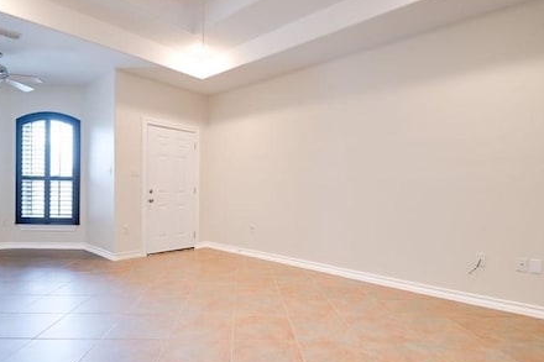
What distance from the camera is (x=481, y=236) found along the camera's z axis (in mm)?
3122

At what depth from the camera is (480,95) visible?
319 centimetres

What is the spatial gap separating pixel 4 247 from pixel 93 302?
3.61 m

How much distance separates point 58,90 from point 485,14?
619 cm

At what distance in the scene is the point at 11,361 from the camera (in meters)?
1.75

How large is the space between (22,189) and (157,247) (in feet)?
8.96

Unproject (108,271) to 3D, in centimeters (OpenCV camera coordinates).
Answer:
(-219, 120, 375)

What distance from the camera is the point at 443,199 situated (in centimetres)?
333

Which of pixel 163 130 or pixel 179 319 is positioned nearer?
pixel 179 319

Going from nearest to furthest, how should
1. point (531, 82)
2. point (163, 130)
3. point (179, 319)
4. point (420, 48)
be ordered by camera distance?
point (179, 319) → point (531, 82) → point (420, 48) → point (163, 130)

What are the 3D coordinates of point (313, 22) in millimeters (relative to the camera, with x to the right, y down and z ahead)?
(446, -1807, 3630)

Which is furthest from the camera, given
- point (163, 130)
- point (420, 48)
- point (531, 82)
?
point (163, 130)

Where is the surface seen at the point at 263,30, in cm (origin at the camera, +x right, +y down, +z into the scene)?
(-14, -192, 398)

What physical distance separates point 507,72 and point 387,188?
4.95 feet

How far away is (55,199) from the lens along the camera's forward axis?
5.09 meters

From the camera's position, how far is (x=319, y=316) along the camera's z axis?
2.66 metres

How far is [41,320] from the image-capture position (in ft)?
7.56

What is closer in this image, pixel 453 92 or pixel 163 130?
pixel 453 92

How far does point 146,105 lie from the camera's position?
4715 mm

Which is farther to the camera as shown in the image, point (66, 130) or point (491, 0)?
point (66, 130)

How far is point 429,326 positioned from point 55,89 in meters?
6.46

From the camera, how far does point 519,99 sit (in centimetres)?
301

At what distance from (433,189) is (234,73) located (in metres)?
3.09
